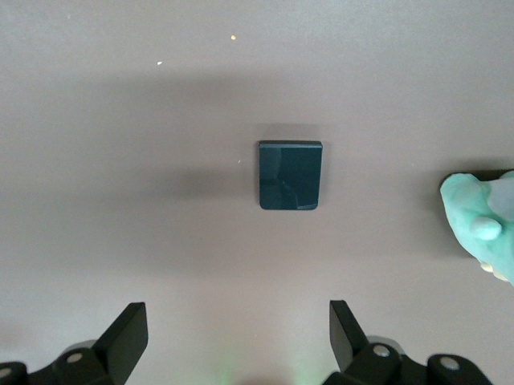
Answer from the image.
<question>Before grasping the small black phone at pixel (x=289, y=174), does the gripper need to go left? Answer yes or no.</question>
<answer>No.</answer>
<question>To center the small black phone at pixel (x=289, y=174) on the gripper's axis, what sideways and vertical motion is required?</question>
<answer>Right by 1.9 in; up by 2.3 in.</answer>
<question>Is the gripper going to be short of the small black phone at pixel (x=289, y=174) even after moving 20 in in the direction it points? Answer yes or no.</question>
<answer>No.</answer>
